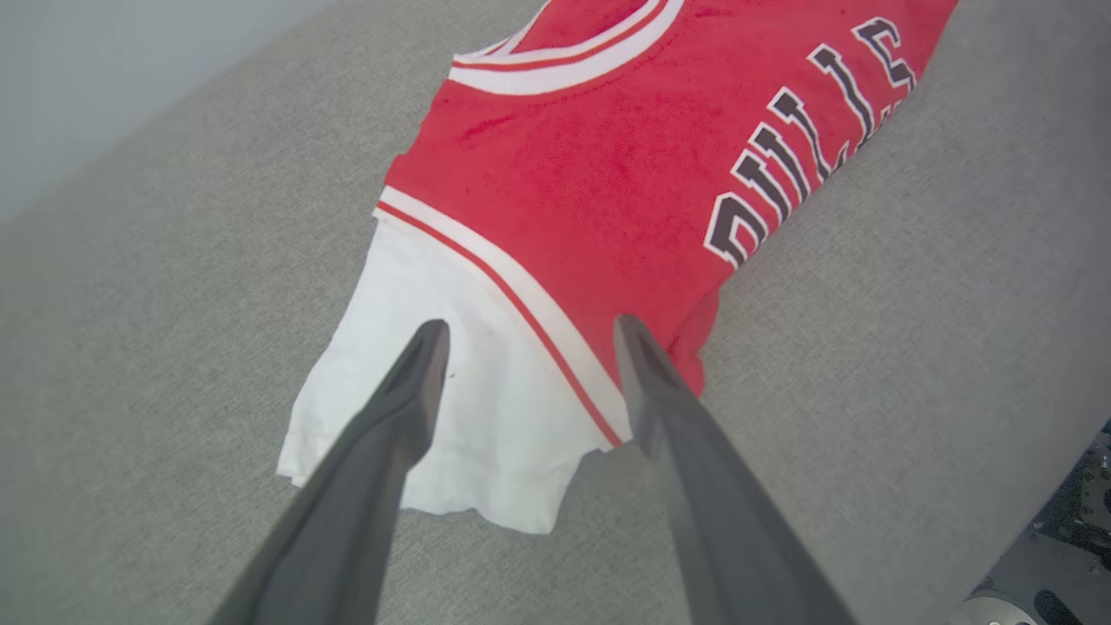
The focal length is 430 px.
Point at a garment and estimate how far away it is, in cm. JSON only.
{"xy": [642, 128], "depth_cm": 18.7}
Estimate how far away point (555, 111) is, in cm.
20.0
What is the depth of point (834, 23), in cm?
19.0
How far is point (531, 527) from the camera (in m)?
0.168
